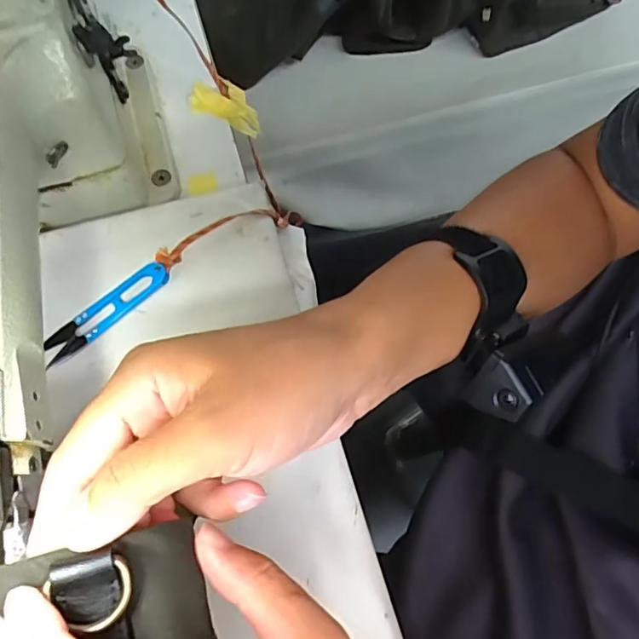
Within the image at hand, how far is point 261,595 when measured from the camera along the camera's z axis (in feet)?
0.612

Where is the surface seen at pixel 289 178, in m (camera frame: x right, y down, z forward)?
(-0.042, -0.197, 0.719)

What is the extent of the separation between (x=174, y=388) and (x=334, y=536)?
17.8 cm

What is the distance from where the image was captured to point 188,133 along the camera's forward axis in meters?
0.429

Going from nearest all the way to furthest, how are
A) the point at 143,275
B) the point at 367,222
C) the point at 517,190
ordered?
the point at 517,190 < the point at 143,275 < the point at 367,222

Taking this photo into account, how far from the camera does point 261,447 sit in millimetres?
174

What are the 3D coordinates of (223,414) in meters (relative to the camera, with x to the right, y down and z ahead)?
(-0.032, 0.032, 0.172)

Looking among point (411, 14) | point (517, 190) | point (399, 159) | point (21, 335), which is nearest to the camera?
point (21, 335)

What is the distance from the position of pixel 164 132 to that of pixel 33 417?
28.1cm

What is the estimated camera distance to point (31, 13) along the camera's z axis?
0.263m

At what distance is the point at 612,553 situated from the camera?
1.211 ft

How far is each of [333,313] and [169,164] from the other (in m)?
0.266

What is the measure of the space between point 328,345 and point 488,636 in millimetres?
299

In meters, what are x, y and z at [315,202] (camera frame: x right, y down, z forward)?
(-0.006, -0.177, 0.778)

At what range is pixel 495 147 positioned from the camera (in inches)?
31.31

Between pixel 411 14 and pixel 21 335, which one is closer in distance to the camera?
pixel 21 335

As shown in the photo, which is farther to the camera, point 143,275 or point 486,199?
point 143,275

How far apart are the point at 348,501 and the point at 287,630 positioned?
138 mm

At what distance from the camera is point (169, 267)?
1.172 feet

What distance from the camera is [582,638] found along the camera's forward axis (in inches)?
13.98

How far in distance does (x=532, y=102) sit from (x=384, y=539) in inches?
32.39

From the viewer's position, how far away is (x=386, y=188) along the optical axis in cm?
81.7

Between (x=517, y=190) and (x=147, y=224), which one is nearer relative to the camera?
(x=517, y=190)
